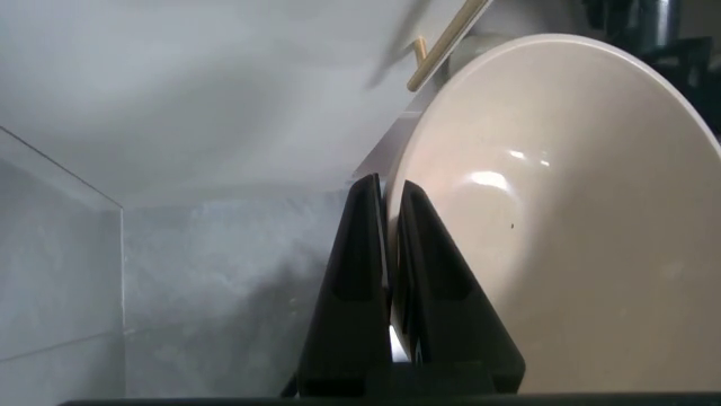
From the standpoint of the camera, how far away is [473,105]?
0.467 ft

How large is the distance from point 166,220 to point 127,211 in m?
0.070

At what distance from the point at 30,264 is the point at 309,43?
1.519 ft

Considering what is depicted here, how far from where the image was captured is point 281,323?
2.586 feet

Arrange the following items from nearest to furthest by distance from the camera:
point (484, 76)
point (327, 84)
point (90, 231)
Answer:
point (484, 76)
point (327, 84)
point (90, 231)

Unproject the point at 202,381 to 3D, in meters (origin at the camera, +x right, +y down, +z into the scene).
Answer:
(-0.318, 0.348, 0.734)

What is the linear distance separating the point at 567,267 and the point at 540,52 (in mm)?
100

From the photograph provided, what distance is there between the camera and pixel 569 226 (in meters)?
0.175

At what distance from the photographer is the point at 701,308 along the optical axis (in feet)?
0.470

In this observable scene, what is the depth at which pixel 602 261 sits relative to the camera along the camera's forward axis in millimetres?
168

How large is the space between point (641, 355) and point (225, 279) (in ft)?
2.404

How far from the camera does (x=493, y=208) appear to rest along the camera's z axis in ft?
0.565

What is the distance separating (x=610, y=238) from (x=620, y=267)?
14mm

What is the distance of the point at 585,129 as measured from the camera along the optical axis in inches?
6.25

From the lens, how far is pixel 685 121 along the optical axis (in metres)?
0.137

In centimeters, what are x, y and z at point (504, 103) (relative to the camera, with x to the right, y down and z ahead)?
(5.8, -4.2, 14.8)

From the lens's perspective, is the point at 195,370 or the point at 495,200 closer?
the point at 495,200

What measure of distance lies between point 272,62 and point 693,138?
0.282 metres

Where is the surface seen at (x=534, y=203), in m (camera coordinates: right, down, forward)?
(0.083, -0.002, 0.176)

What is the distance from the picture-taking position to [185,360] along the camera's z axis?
2.384 feet

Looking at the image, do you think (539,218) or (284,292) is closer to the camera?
(539,218)

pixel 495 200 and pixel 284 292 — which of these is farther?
pixel 284 292

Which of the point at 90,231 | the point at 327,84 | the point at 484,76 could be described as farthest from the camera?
the point at 90,231
